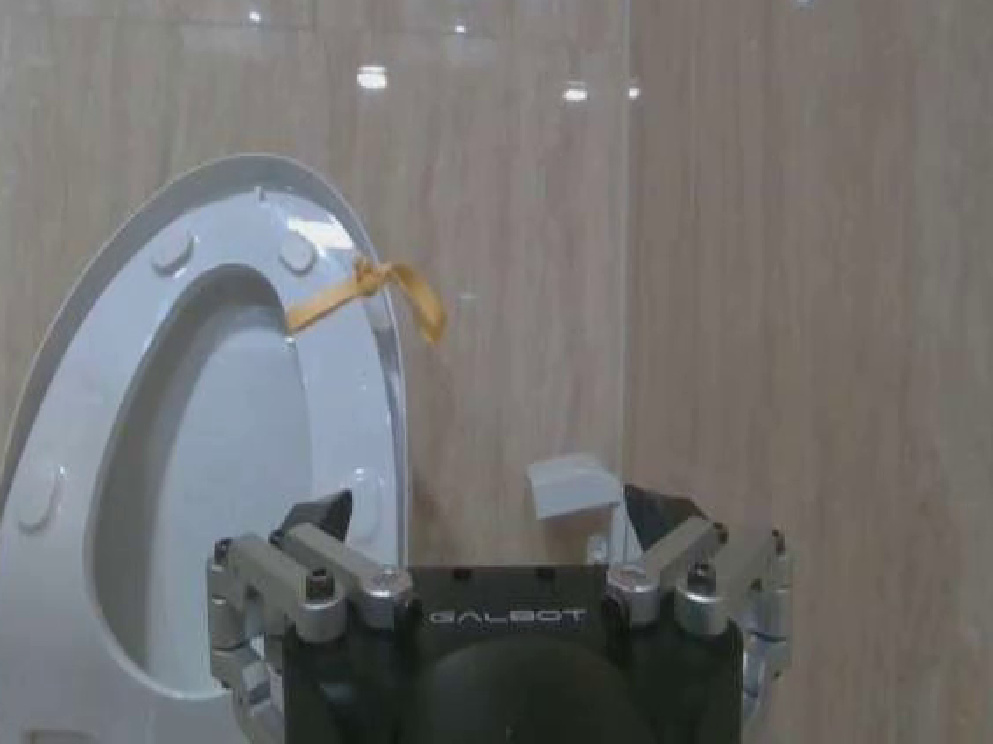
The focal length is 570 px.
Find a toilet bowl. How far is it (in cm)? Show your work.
Position in the image: (174, 424)
Endpoints: (7, 449), (405, 449)
Size in pixels = 405 - 7 = 398 px
Real size ≈ 38.1 cm
Depth = focal length × real size / size in pixels = 570 × 38.1 / 398 = 54.6 cm
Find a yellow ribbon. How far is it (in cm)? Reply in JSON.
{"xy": [368, 279], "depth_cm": 56.2}
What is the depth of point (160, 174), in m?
0.846
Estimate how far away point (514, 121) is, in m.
0.854
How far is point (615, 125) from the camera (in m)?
0.851
